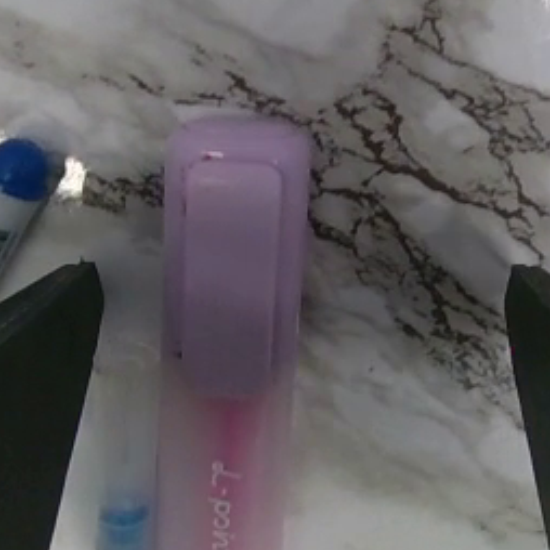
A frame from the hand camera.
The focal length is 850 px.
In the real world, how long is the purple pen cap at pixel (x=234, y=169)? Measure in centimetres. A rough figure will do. Approximately 5 cm.
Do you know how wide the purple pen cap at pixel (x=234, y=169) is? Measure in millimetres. My estimate is 22 mm.
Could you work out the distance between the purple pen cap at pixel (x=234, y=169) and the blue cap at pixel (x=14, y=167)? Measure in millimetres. About 37 mm, straight-line.
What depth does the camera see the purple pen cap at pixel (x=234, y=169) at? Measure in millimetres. The camera is 131 mm from the purple pen cap at pixel (x=234, y=169).
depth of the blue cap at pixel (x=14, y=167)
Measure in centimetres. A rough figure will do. Around 14 cm.
